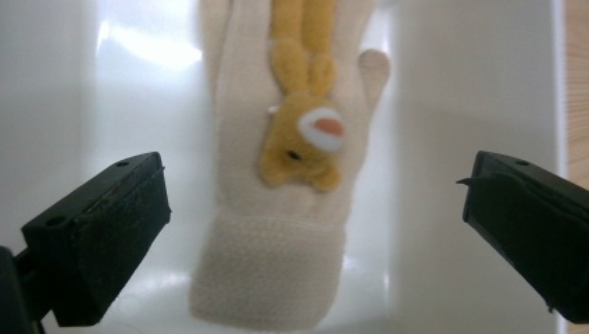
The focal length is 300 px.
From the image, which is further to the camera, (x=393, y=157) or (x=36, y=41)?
(x=393, y=157)

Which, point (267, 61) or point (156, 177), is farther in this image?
point (267, 61)

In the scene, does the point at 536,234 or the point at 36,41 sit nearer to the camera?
the point at 536,234

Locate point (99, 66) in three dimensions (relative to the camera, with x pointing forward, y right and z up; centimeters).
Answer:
(15.7, -10.2, 5.3)

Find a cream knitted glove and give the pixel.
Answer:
(278, 230)

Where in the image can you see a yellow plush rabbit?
(302, 131)

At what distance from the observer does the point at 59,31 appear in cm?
13.7

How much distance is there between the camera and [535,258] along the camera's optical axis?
2.68 inches

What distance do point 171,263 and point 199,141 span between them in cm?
6.9

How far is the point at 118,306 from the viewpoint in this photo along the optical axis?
0.517ft

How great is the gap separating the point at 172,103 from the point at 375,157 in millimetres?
128

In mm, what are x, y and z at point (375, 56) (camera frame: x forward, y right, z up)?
(197, 53, 73)

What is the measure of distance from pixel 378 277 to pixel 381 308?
0.068ft

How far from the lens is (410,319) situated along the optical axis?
192mm

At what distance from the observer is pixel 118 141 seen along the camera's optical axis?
0.159 m

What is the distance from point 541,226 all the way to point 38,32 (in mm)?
184

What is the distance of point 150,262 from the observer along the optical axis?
0.532 feet

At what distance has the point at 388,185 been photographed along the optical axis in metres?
0.201

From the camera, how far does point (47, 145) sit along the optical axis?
132 mm
